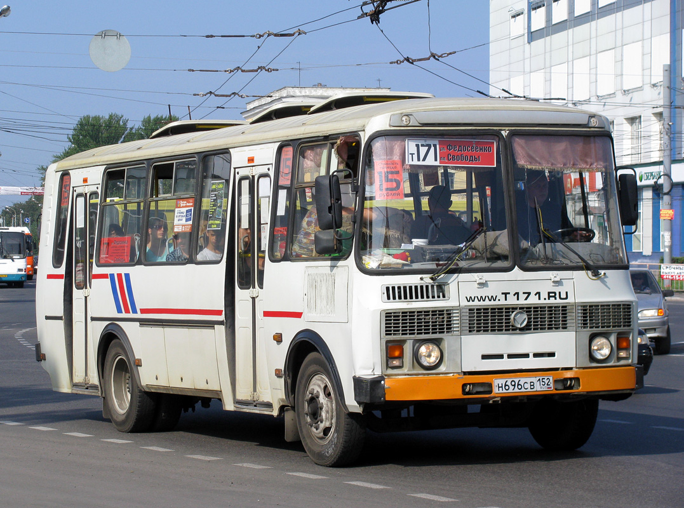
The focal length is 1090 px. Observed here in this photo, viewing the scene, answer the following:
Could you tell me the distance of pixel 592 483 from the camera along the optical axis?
7.78m

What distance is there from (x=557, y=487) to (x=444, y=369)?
3.81 feet

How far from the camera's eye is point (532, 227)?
8422 mm

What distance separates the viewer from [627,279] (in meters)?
8.67

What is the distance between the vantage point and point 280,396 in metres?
9.28

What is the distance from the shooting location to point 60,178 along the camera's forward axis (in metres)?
13.2

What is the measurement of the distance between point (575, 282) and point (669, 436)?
9.18 ft

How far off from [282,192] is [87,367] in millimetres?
4229

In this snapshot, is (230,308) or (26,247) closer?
(230,308)

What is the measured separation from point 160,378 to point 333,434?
10.2ft

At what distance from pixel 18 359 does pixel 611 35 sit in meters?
39.6

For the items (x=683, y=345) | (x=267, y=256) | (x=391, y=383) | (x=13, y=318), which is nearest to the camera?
(x=391, y=383)

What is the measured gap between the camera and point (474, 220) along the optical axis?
8.30 m

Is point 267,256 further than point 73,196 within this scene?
No

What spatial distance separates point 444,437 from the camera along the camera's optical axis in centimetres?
1055

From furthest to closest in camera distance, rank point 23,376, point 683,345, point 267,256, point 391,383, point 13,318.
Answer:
point 13,318 > point 683,345 > point 23,376 > point 267,256 > point 391,383

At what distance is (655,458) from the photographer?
8.96 m

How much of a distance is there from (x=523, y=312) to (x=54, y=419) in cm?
638

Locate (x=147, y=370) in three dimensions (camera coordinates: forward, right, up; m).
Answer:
(11.21, -2.01, -1.20)

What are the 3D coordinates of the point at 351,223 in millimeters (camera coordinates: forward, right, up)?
(8250, 72, 233)

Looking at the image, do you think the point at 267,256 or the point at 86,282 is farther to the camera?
the point at 86,282

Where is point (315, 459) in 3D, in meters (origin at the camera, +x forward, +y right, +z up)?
(8.67, -0.21, -1.64)

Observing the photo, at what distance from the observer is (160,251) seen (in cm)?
1105
